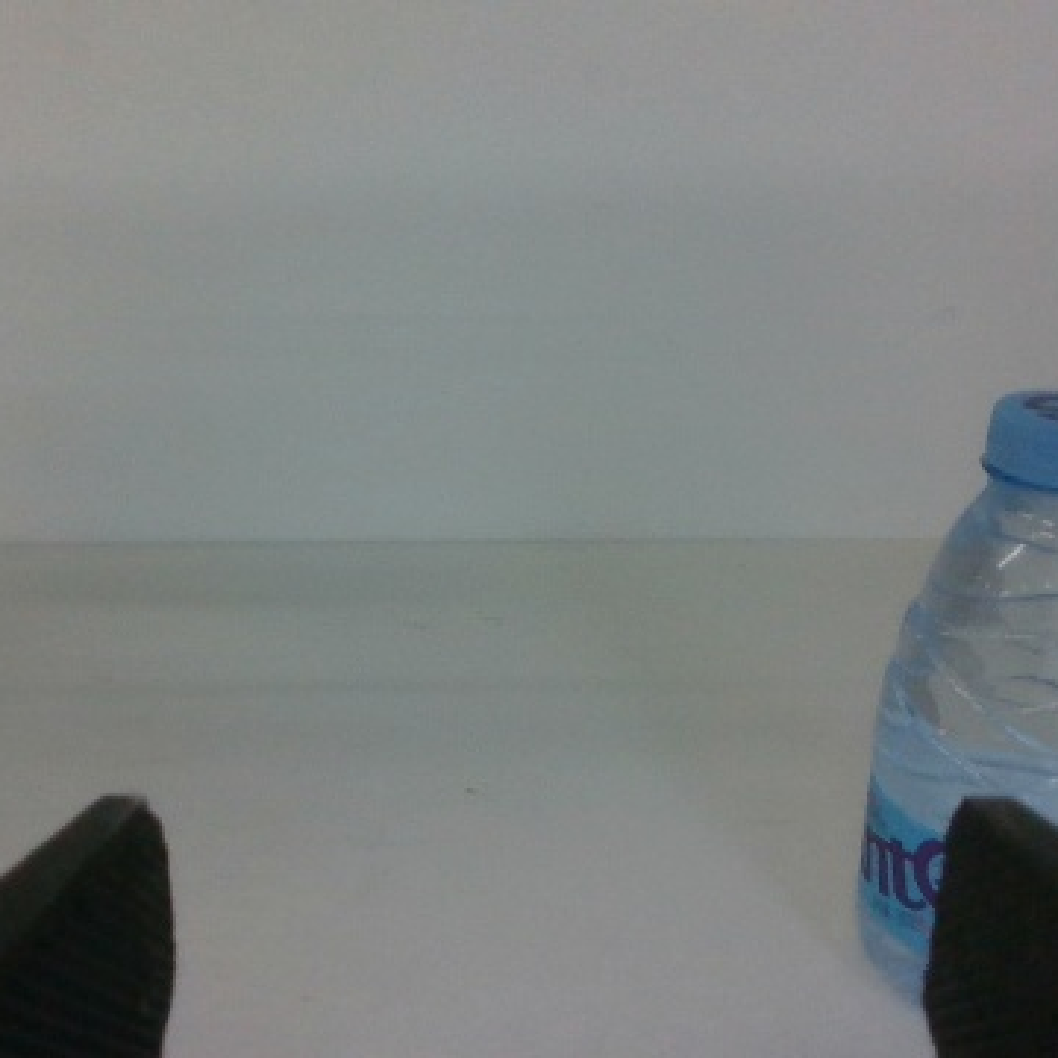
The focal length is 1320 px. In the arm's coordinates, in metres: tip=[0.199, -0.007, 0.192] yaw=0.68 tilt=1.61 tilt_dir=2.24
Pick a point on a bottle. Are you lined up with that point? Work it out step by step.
Bottle: pixel (1021, 680)
Spot straight below the gripper: below the image
Offset right in the image ≈ 0.115 m
Offset up in the image ≈ 0.186 m
Image right, in the arm's axes = (cos(yaw), sin(yaw)) = (cos(0.68), sin(0.68)) = (0.778, 0.629)
Image up, in the arm's axes = (-sin(yaw), cos(yaw)) = (-0.629, 0.778)
Move = offset right × image right + offset up × image up = 0.115 × (0.778, 0.629) + 0.186 × (-0.629, 0.778) = (-0.028, 0.217) m
New position = tip + move = (0.199, -0.007) + (-0.028, 0.217) = (0.171, 0.210) m
Length of the move = √((-0.028)² + 0.217²) = 0.219 m
Lined up (within 0.02 m)? 0.219 ≥ 0.02, so no
